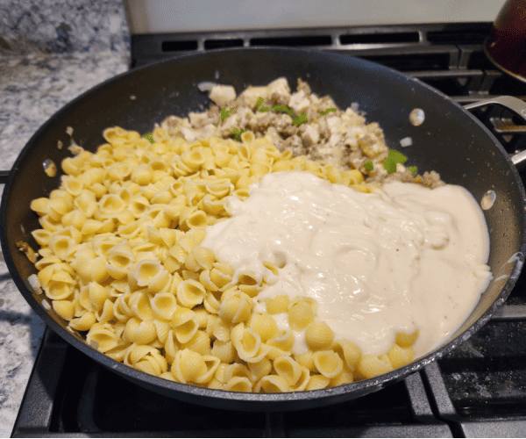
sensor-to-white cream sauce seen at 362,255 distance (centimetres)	25.9
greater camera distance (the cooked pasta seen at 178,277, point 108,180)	point 108,180
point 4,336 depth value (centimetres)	25.0
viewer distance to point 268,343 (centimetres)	22.5
